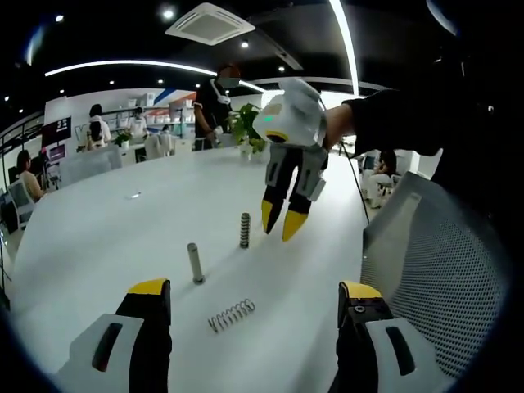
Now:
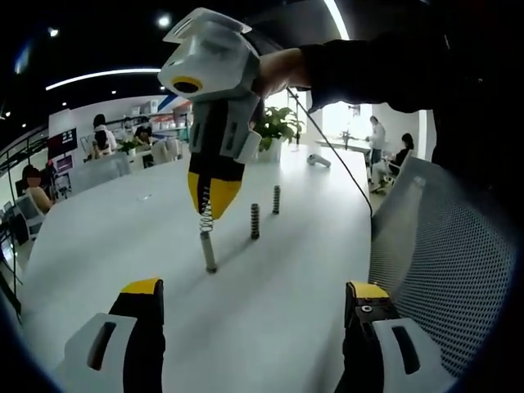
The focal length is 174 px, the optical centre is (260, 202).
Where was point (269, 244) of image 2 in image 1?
[258, 253]
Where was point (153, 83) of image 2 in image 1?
[151, 76]
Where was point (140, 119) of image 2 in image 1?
[135, 111]
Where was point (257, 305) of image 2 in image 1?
[245, 317]
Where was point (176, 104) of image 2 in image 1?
[172, 98]
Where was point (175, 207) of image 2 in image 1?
[165, 207]
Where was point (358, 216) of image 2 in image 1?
[349, 226]
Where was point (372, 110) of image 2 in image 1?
hidden
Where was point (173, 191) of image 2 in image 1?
[163, 190]
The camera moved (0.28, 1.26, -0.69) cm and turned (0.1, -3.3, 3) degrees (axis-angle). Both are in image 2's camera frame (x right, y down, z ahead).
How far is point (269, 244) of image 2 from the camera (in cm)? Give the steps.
Match in image 1: (258, 253)
Lens distortion: small
Without the rotation = (258, 253) rotated by (-0.1, 3.3, -3) degrees = (271, 253)
Shift in y = 253 - 244 = 9 px, too small to triangulate
Depth by eye ≈ 26.8 cm
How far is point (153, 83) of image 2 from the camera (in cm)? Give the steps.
Match in image 1: (151, 76)
Lens distortion: too large to triangulate
Depth by eye ≈ 336.0 cm
